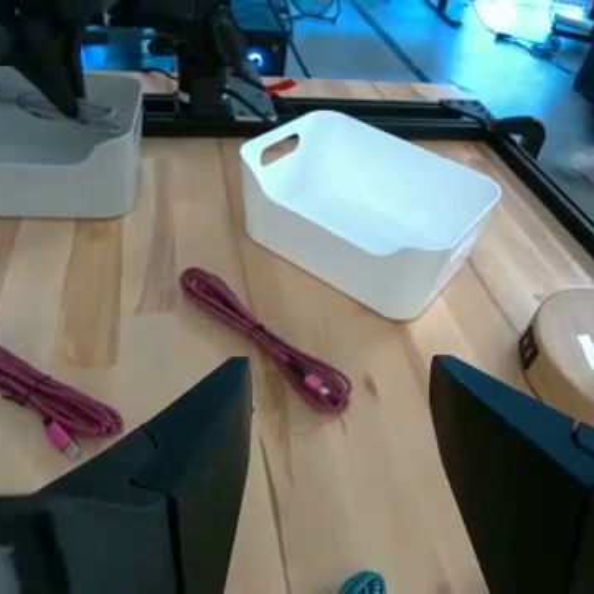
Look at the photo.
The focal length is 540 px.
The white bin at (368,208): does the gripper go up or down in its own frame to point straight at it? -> It's down in the gripper's frame.
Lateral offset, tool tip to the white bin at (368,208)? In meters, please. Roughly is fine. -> Maybe 0.05 m to the right.
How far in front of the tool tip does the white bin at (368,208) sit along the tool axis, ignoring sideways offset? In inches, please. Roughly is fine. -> 17 in forward.
